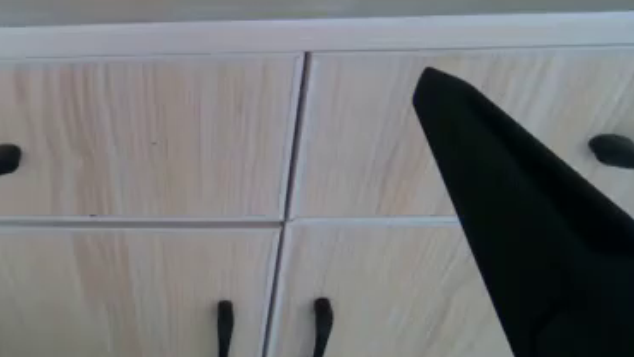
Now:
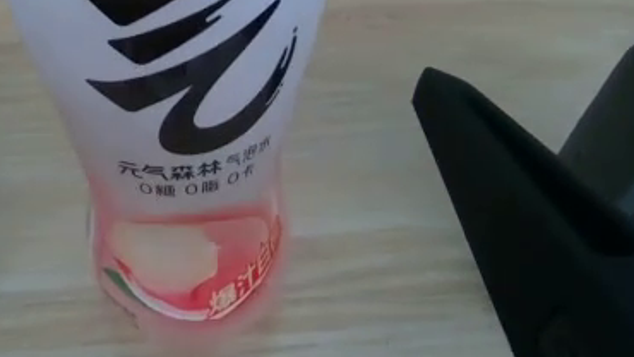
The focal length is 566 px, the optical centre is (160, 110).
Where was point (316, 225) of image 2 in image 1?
out of view
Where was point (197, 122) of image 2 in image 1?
out of view
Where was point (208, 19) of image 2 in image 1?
out of view
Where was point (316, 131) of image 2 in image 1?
out of view
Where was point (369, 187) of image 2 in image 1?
out of view
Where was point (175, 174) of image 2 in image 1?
out of view
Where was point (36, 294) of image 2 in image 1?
out of view
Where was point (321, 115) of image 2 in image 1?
out of view
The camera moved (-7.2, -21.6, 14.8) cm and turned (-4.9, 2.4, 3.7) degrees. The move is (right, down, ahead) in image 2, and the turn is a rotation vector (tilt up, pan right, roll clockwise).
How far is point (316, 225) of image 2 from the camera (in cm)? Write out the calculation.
Same point in image 1: out of view, so can't triangulate
Depth: about 23.9 cm
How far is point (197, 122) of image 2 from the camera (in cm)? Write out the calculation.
Same point in image 1: out of view, so can't triangulate
Depth: about 10.5 cm
